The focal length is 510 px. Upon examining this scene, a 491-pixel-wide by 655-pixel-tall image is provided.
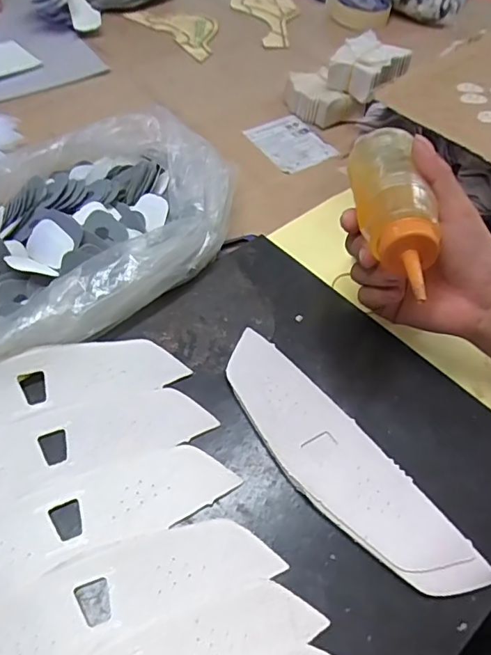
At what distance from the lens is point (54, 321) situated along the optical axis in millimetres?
348

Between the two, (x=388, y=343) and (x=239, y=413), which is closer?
(x=239, y=413)

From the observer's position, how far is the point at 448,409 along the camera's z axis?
35.8 cm

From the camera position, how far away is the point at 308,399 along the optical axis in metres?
0.35

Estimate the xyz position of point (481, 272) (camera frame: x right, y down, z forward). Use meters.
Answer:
(0.152, -0.035, 0.330)

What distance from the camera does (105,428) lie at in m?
0.34

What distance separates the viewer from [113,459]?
1.060 feet

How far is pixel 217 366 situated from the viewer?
369 mm

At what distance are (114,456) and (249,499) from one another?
3.59 inches

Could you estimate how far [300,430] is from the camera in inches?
13.17

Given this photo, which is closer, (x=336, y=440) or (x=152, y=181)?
(x=336, y=440)

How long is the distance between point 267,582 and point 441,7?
0.81 metres

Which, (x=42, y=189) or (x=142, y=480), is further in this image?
(x=42, y=189)

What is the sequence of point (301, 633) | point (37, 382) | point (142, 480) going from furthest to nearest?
point (37, 382) → point (142, 480) → point (301, 633)

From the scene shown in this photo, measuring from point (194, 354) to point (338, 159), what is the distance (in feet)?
1.00

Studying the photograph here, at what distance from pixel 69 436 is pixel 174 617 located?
13.0 cm

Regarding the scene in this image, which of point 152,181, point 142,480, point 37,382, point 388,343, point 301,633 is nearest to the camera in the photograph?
point 301,633

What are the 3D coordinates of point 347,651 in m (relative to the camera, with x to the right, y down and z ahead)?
(0.055, 0.175, 0.266)

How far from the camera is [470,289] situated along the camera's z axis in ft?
1.10

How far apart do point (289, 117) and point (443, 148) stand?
0.19 m

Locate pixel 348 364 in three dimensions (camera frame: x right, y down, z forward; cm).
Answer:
(7.7, 2.8, 37.8)

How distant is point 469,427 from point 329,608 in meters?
0.16

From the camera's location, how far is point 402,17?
0.76 m
